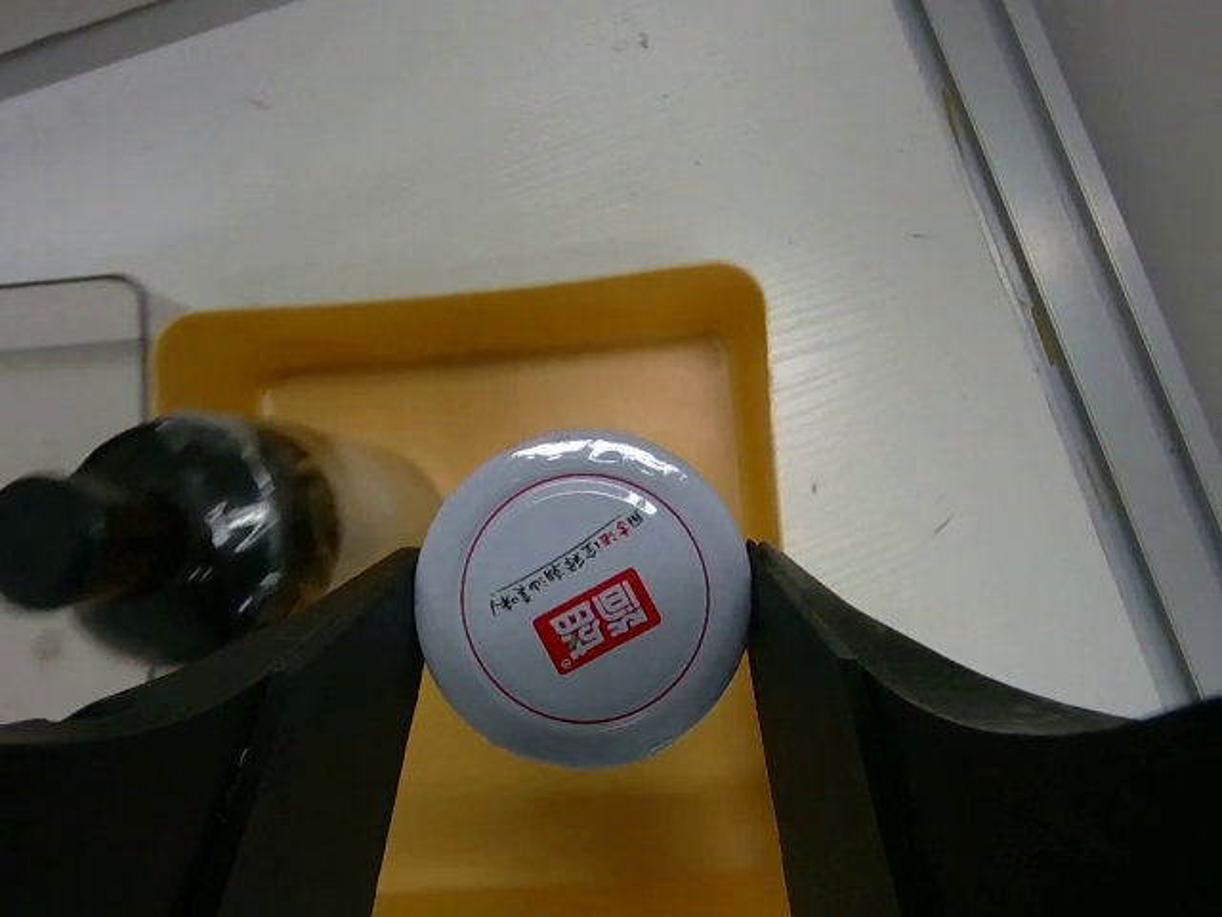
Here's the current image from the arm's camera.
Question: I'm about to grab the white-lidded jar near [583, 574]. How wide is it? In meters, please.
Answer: The white-lidded jar near [583, 574]: about 0.059 meters.

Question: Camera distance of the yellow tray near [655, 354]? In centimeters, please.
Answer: 26.8 centimeters.

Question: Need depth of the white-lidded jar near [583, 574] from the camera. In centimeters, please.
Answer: It's 13.2 centimeters away.

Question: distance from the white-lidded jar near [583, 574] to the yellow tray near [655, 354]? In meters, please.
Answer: roughly 0.149 meters

